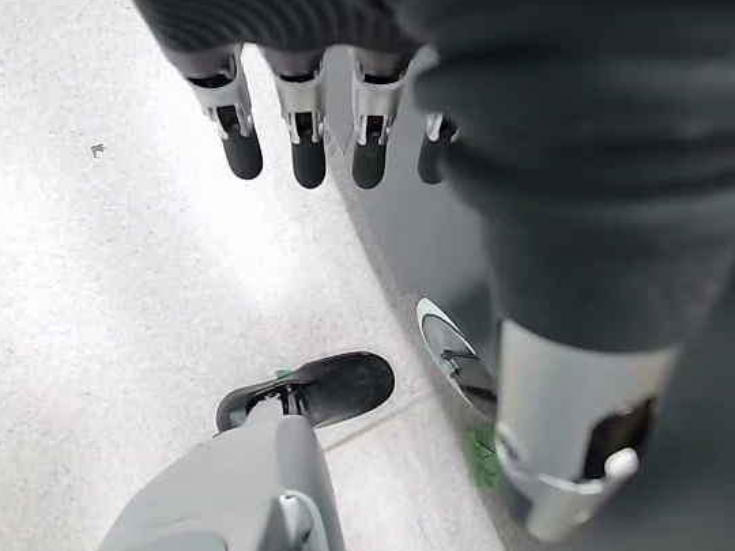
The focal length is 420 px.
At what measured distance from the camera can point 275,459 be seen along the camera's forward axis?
0.566 ft

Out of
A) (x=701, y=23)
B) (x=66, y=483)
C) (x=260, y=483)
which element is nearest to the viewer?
(x=701, y=23)

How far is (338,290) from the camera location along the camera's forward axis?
50.0cm

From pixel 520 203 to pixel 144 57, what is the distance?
0.59m

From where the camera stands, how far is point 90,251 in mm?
466

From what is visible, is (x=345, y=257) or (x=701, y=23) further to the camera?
(x=345, y=257)

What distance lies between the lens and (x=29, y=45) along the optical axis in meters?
0.50

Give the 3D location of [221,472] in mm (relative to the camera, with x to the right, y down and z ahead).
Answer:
(-62, 83, 171)

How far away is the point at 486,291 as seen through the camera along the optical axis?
0.988 ft

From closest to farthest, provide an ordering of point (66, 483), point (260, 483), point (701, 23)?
point (701, 23)
point (260, 483)
point (66, 483)

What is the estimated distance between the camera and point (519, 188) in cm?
6.2

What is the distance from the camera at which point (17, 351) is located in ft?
1.41

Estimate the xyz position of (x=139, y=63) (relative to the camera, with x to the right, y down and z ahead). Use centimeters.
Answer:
(-27.1, -25.0, 52.0)

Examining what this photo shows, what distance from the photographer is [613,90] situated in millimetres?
50

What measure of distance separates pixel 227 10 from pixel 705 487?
22.5cm

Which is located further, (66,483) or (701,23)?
(66,483)

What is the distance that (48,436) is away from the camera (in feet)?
1.36

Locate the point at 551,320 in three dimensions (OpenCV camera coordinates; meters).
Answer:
(0.031, 0.008, 0.073)

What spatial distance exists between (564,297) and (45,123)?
23.62 inches

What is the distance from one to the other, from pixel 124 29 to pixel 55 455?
490 millimetres

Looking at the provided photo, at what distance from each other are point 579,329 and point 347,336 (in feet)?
1.39

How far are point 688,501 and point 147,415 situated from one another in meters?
0.45

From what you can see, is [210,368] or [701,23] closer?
[701,23]
